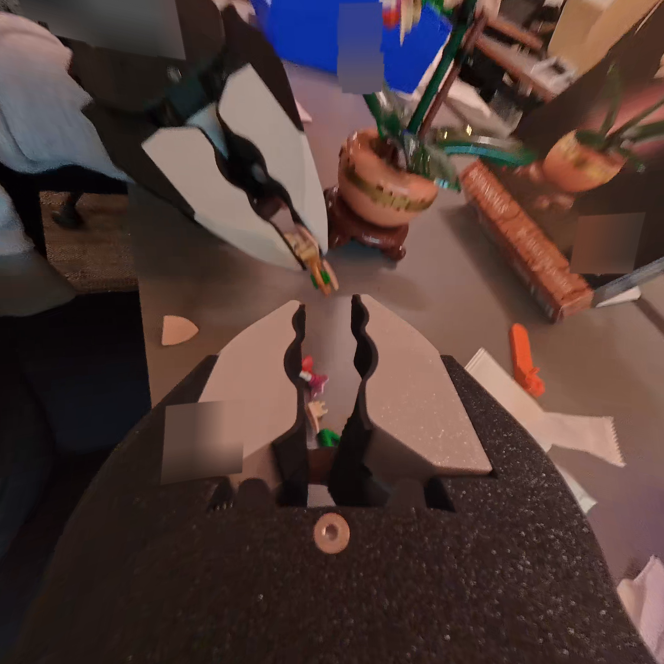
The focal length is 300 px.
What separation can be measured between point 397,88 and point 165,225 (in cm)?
53.7

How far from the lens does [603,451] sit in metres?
0.157

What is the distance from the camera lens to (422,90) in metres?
0.590

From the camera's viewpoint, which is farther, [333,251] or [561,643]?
[333,251]

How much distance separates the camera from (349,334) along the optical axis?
21.3 cm

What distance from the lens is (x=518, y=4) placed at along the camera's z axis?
225.5 cm

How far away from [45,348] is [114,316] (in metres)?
0.058

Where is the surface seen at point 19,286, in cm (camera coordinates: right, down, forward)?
(-25.4, -3.8, 24.5)

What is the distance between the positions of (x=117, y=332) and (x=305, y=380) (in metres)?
0.215

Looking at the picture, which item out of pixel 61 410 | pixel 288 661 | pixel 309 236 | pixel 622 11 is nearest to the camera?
pixel 288 661

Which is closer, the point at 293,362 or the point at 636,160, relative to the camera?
the point at 293,362

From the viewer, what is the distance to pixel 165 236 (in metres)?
0.204

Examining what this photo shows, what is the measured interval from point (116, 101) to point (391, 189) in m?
0.156

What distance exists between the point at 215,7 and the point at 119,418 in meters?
0.286

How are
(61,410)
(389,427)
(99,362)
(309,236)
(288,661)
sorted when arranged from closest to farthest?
(288,661) < (389,427) < (309,236) < (61,410) < (99,362)

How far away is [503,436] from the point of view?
0.069 metres

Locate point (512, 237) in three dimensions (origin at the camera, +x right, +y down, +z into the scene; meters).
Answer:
(0.180, -0.094, 0.295)

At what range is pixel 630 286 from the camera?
0.879ft

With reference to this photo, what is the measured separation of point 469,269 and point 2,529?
0.411 m

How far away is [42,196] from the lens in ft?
3.197

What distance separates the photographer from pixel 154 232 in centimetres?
20.2

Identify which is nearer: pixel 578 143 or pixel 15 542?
pixel 15 542

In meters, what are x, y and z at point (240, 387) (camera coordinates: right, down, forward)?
(-0.025, 0.015, 0.082)
